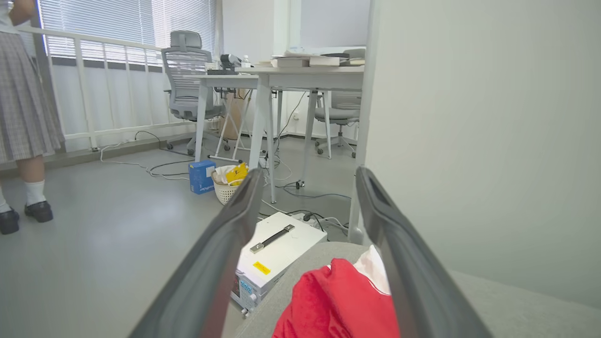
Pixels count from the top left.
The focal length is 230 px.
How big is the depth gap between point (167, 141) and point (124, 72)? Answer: about 47 centimeters
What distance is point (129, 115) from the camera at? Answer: about 247 centimeters
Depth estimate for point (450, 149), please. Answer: about 56 centimeters
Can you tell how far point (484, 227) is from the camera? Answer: about 56 centimeters
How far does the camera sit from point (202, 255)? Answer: about 7 centimeters
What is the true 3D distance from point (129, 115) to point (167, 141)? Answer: about 48 centimeters
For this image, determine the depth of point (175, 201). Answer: about 148 centimeters
